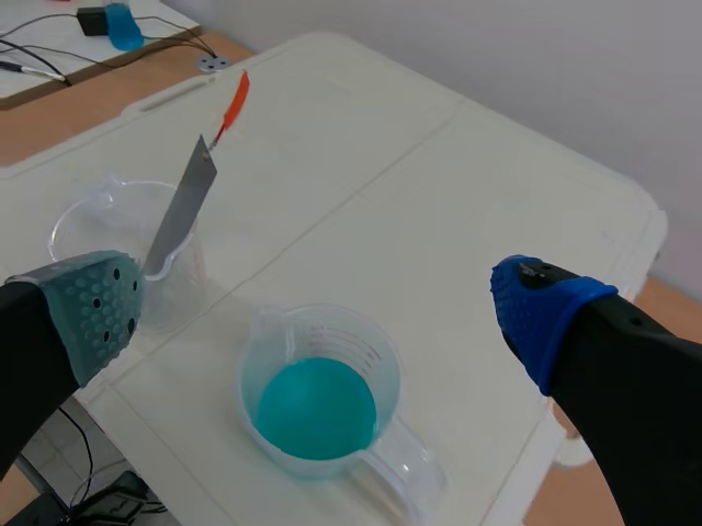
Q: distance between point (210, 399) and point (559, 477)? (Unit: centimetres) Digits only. 37.5
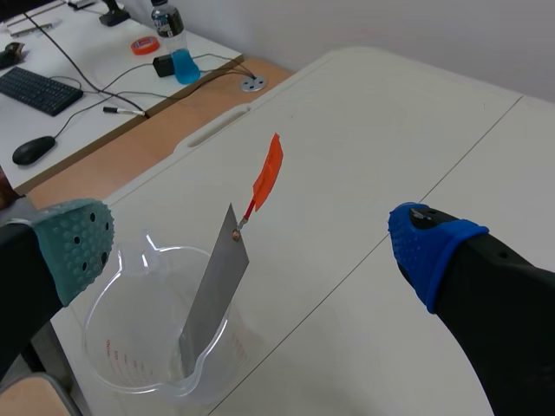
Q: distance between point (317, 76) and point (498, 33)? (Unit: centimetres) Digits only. 28.2
